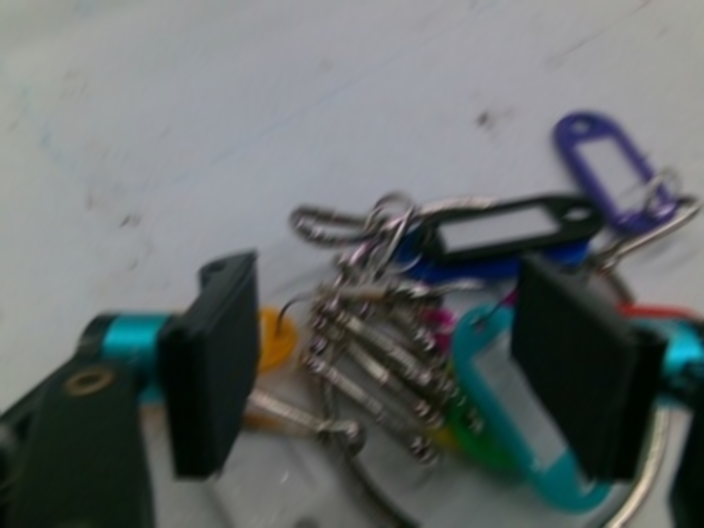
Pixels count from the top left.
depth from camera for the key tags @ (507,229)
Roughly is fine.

roughly 124 millimeters

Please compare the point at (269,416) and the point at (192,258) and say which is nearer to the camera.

the point at (269,416)

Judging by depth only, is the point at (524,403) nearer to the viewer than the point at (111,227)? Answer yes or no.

yes

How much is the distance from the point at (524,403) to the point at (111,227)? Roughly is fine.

roughly 119 millimeters

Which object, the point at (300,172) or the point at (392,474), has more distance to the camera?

the point at (300,172)

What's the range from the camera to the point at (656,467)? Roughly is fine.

roughly 112 millimeters

